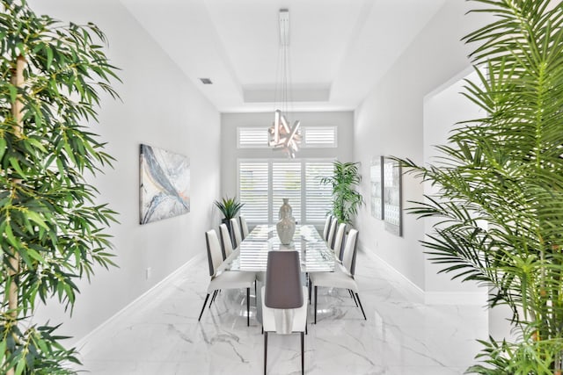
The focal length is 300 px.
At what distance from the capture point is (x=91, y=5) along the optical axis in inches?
98.8

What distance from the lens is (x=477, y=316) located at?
3100 millimetres

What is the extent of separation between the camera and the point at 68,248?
1.17 metres

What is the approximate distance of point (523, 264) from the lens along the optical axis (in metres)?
1.05

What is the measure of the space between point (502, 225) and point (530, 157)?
288mm

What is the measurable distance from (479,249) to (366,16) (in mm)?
2814

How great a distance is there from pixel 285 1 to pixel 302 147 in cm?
395

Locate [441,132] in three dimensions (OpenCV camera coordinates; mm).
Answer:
(1806, -627, 3379)

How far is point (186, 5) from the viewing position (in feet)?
9.47

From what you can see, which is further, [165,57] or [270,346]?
[165,57]

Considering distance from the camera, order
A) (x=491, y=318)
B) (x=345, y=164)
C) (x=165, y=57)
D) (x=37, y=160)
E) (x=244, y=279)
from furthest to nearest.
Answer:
1. (x=345, y=164)
2. (x=165, y=57)
3. (x=244, y=279)
4. (x=491, y=318)
5. (x=37, y=160)

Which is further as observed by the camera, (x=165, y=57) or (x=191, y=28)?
(x=165, y=57)

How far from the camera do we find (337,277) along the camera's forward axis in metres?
2.99

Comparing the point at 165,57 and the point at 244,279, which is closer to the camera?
the point at 244,279

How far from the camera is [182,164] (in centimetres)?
457

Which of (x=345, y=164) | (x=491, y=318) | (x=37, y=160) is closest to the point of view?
(x=37, y=160)

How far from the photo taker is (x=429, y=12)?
10.3 feet

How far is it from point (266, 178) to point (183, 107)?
2.87 metres

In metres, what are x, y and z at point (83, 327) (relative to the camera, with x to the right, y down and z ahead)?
(-1.60, 1.13, 2.41)

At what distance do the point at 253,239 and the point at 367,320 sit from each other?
1.69m

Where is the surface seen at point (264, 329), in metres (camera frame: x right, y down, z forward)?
(-0.13, 1.05, 2.20)

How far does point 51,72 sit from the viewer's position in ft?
3.78

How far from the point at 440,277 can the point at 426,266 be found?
201mm
